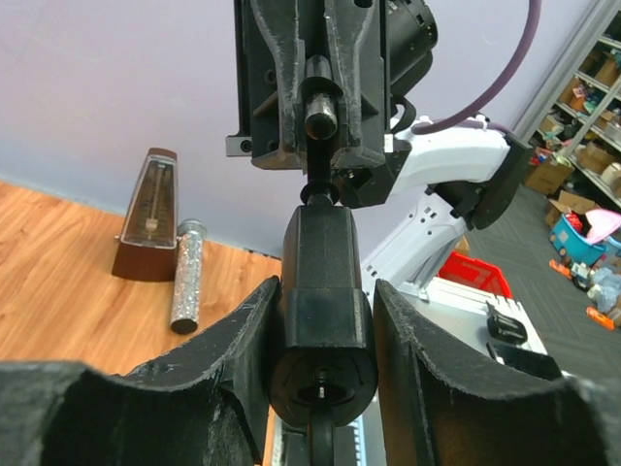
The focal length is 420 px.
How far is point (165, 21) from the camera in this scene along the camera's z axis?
0.650 m

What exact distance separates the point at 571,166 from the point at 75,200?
4869 mm

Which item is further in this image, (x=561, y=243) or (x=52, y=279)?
(x=561, y=243)

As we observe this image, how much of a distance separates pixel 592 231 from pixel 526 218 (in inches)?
23.26

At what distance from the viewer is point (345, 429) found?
1.907ft

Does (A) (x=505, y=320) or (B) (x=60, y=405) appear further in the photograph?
(A) (x=505, y=320)

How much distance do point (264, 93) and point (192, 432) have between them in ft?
0.509

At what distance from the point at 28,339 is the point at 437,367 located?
60.5 centimetres

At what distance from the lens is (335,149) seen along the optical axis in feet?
0.418

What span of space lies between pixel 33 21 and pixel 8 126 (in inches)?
7.74

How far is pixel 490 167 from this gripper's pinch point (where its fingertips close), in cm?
37.2

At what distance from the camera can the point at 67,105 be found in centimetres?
72.8

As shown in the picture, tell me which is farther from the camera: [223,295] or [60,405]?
[223,295]

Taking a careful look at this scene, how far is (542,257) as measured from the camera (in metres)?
3.299

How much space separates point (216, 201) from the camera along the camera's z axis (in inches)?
32.63

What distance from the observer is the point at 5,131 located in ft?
2.480

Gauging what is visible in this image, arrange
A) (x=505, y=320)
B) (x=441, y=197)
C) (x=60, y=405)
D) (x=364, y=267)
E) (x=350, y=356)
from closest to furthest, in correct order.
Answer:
1. (x=60, y=405)
2. (x=350, y=356)
3. (x=441, y=197)
4. (x=364, y=267)
5. (x=505, y=320)

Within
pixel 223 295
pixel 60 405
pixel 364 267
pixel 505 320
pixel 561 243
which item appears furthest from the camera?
pixel 561 243

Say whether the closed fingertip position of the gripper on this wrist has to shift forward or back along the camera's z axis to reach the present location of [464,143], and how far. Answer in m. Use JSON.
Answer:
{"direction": "forward", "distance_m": 0.267}

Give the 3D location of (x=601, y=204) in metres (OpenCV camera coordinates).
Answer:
(2.915, -0.288, 4.036)

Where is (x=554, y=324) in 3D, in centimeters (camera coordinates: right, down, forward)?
(154.7, 58.1, 256.3)

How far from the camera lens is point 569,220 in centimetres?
348.9

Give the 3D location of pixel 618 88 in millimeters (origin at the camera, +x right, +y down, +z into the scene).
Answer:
(3149, -1474, 4104)

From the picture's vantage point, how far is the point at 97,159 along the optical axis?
0.783 metres

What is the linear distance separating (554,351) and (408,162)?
247.7 cm

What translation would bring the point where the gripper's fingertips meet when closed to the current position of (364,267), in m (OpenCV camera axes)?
(0.067, 0.027, 0.410)

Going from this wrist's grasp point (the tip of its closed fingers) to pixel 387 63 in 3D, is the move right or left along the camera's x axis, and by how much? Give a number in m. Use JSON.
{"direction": "right", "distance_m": 0.031}
